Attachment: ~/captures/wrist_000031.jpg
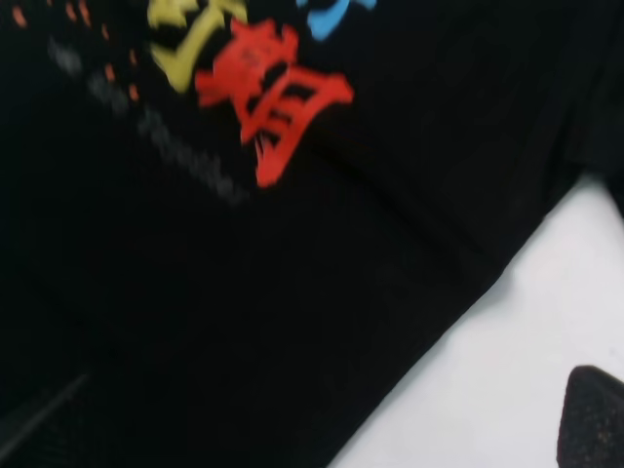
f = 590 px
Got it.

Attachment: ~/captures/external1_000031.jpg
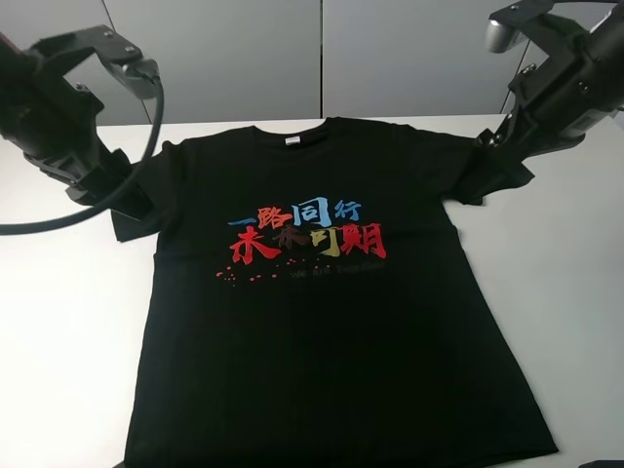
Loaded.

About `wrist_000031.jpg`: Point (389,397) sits 28cm from the camera.
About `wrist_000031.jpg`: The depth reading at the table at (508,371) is 28cm.
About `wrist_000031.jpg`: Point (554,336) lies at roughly 27cm from the camera.
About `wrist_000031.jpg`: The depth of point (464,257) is 28cm.
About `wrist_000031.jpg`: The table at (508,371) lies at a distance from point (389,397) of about 6cm.
